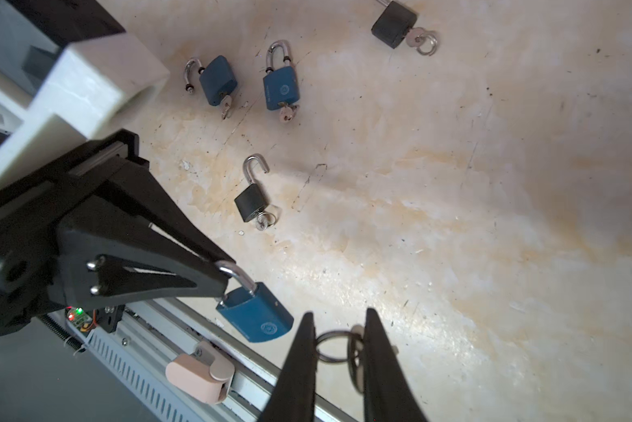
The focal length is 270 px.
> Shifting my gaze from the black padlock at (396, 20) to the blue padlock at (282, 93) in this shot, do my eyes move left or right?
left
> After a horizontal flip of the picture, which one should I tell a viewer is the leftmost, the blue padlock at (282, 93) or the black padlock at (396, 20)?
the black padlock
